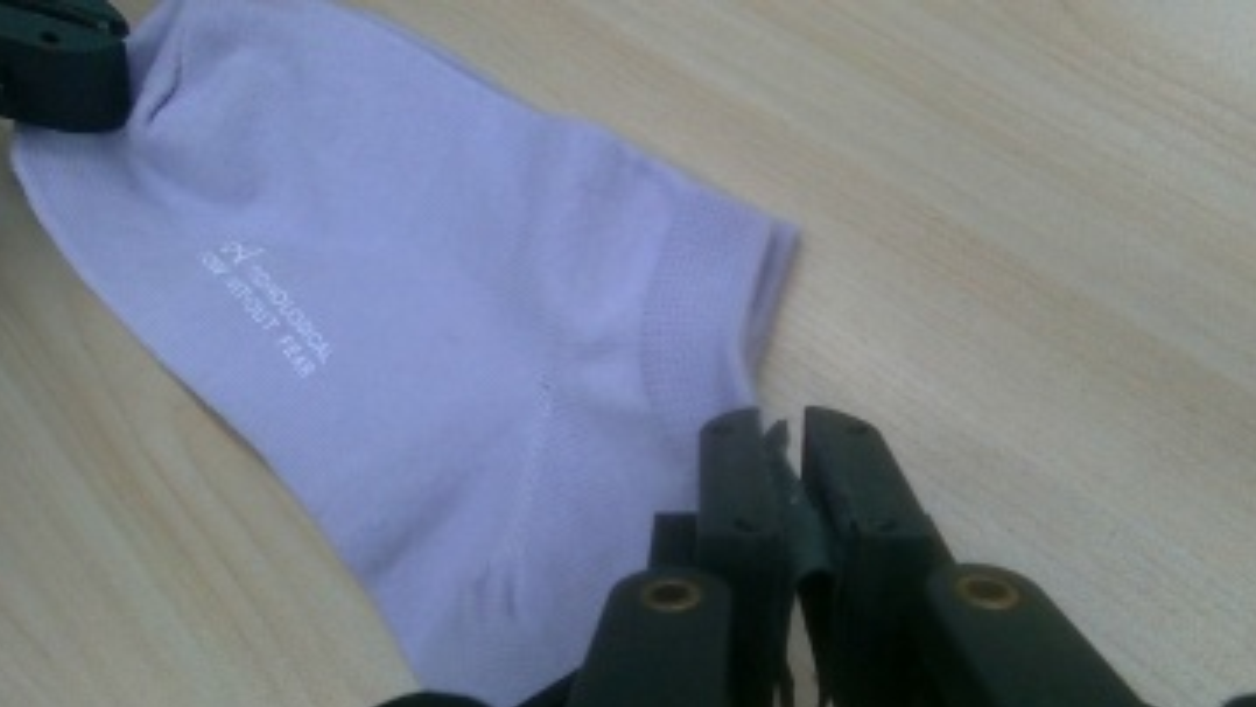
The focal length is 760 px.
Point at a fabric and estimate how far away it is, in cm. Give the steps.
Pixel: (449, 292)
Edge pixels: (248, 436), (607, 134)
Apparent size = √((607 − 248)² + (436 − 134)²) = 469 px
Real size ≈ 9.2 cm
Distance from the camera = focal length × real size ÷ apparent size = 760 × 9.2 ÷ 469 = 14.9 cm
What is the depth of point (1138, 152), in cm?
13.9
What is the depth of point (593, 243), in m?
0.147
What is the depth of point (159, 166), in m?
0.166
